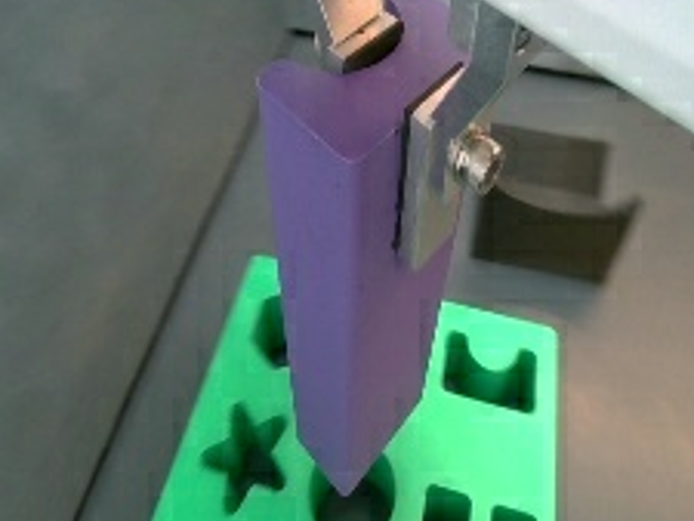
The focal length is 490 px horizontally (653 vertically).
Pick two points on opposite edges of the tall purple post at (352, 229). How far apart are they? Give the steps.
Real size ~ 15.3 cm
Edge pixels: (339, 491), (360, 72)
Apparent size = sqrt((360 - 339)**2 + (491 - 72)**2) = 420 px
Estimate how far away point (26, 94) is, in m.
0.338
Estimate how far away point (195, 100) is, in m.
0.463
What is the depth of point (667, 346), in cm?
39.0
